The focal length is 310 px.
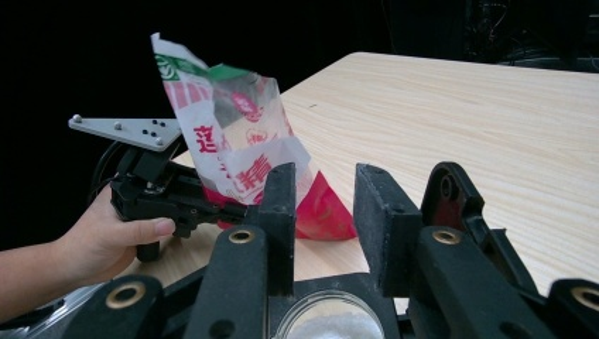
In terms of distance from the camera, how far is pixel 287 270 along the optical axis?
0.077m

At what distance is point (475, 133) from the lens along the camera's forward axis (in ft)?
1.195

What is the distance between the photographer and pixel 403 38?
1.455 meters

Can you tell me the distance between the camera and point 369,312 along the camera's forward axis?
167mm

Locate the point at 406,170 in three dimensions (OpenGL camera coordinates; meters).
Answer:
(0.122, -0.001, -0.349)

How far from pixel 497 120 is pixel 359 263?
0.836 feet

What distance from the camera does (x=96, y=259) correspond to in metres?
0.276

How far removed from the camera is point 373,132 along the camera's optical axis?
426mm

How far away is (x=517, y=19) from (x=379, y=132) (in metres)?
1.669

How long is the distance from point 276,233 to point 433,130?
368mm

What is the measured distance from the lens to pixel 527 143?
0.328 meters

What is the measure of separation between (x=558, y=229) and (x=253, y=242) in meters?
0.286

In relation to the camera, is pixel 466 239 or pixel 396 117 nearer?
pixel 466 239

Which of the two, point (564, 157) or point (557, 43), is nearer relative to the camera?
point (564, 157)

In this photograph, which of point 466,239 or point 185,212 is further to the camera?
point 185,212

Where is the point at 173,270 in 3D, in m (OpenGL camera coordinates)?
(-0.137, -0.110, -0.333)

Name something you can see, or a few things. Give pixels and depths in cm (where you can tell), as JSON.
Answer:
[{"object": "bag", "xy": [233, 141]}, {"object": "jar", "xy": [332, 318], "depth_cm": 18.4}]

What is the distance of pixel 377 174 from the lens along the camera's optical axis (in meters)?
0.099
